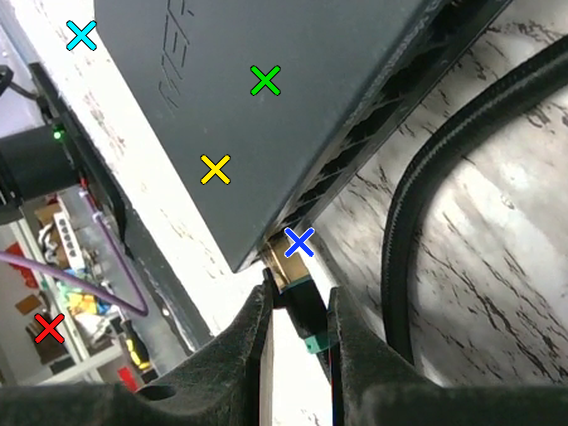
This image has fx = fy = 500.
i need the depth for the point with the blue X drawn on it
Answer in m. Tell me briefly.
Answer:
Estimated at 0.170 m.
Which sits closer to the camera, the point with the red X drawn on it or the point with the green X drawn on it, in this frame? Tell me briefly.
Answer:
Looks like the point with the green X drawn on it.
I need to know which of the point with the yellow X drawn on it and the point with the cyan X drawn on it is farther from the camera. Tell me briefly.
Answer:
The point with the cyan X drawn on it.
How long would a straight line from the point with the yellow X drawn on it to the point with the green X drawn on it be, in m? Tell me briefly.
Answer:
approx 0.044 m
